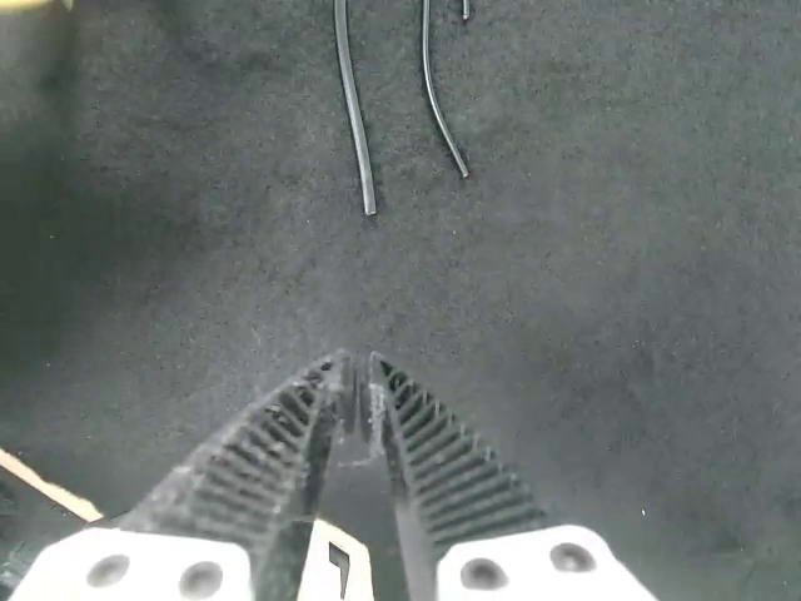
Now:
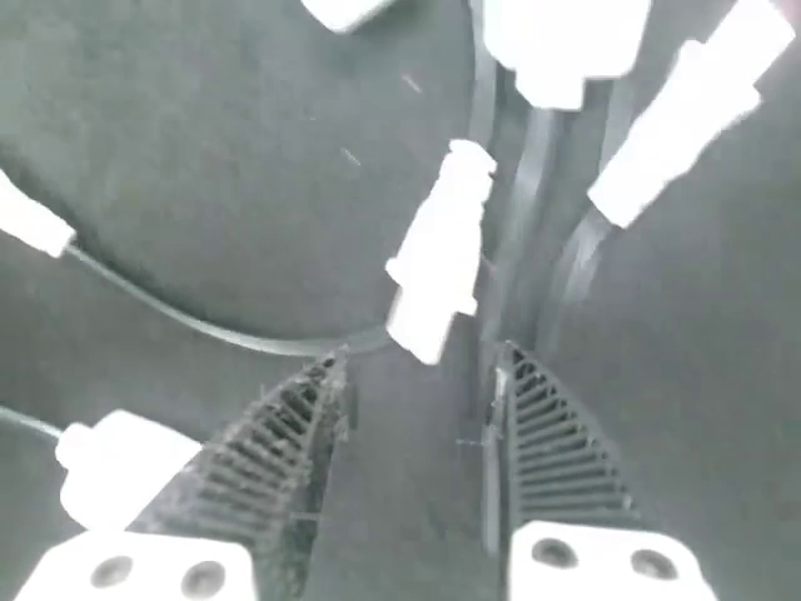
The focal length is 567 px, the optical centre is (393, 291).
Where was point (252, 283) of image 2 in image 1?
out of view
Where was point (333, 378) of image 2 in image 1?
moved
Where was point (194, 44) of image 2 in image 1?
out of view
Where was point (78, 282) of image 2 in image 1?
out of view
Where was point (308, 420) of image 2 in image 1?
on the gripper
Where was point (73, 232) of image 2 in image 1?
out of view
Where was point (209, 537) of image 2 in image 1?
on the gripper
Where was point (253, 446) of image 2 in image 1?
on the gripper
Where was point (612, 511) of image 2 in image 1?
on the gripper
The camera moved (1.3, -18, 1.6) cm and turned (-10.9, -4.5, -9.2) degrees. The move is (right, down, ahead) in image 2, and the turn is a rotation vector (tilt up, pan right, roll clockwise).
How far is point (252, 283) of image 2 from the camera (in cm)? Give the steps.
Match in image 1: out of view, so can't triangulate
Estimated depth ~ 16.3 cm
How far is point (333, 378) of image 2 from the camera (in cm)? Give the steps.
Match in image 1: it moved, so can't triangulate
Estimated depth ~ 12.0 cm
